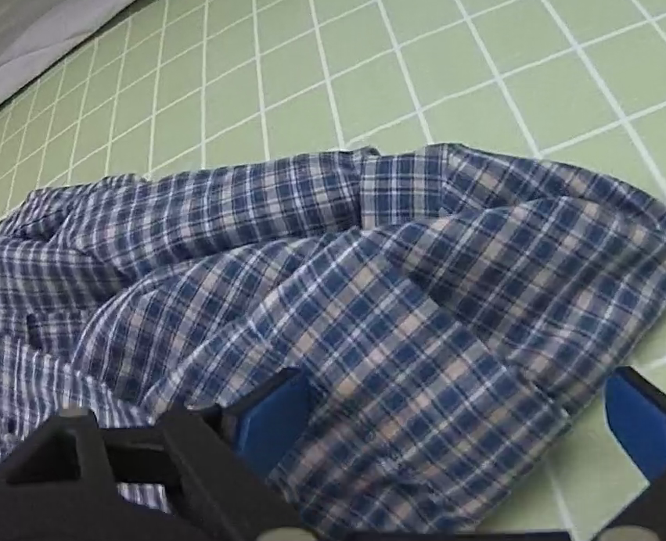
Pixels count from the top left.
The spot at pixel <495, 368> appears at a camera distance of 147 mm.
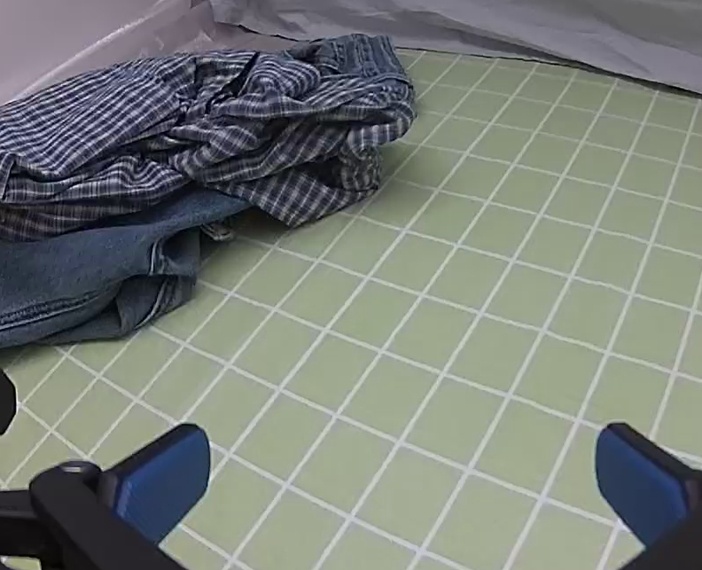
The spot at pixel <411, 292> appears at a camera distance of 402 mm.
